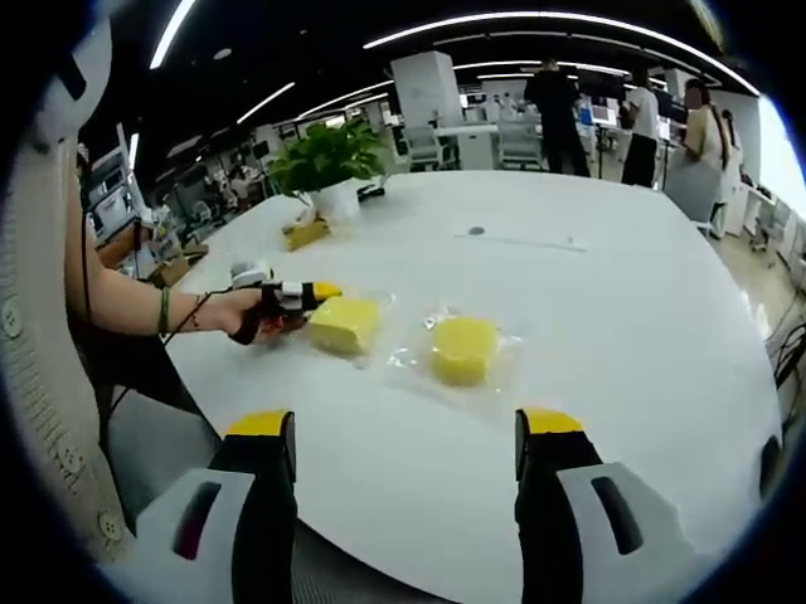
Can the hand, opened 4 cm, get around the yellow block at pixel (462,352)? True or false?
false
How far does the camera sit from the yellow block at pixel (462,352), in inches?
11.3 in
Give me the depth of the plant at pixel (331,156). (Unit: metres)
0.660 m
